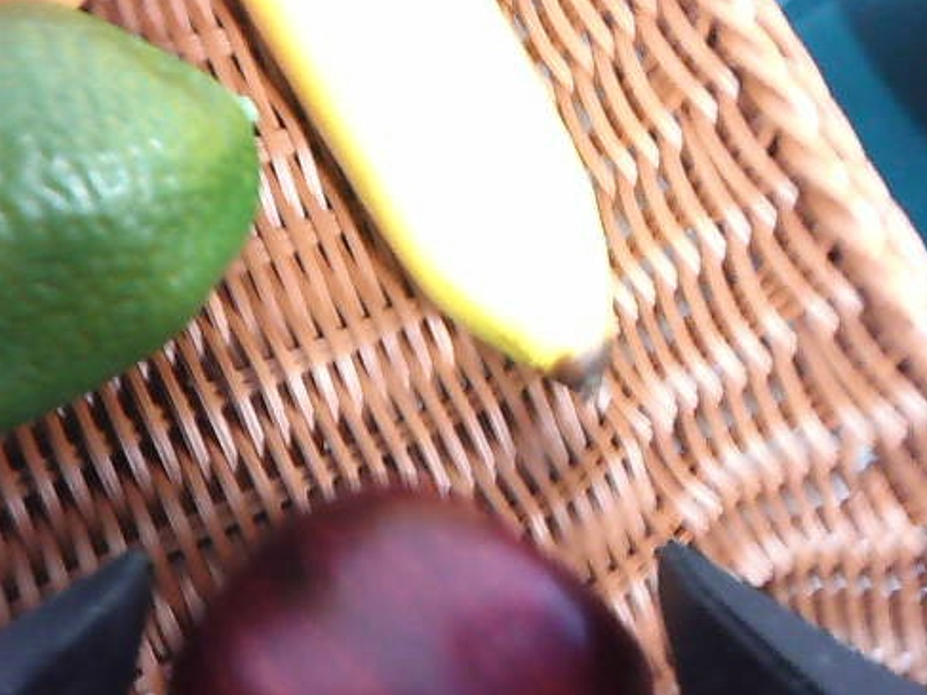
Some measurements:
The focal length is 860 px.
Prompt: Is the basket at (773, 191) left or right of the gripper, and by how much? Answer in a sentence.
Response: Lining my fingers up with the basket at (773, 191) takes a sideways move of 6.1 cm to the right.

Prompt: Distance the end effector must still advance to draw even with the basket at (773, 191)? Answer in a sentence.
Response: The gripper's remaining advance to be level with the basket at (773, 191) is 4.2 cm.

Prompt: you need to point at the basket at (773, 191) - up or down in your camera picture? Answer in a sentence.
Response: For pointing at the basket at (773, 191), the required shift in the wrist image is up.

